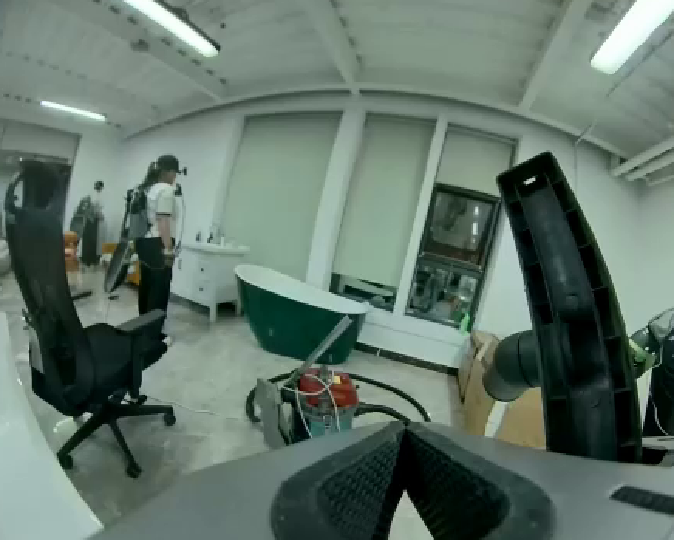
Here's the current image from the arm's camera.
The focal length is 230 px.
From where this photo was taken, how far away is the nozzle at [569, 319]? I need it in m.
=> Around 0.08 meters.
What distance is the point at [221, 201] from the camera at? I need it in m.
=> Around 3.14 meters.
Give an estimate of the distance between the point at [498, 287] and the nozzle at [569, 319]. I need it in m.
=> Around 2.16 meters.
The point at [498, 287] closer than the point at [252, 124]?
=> Yes.
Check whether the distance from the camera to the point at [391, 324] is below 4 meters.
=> Yes.
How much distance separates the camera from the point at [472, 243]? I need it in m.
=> Around 2.15 meters.
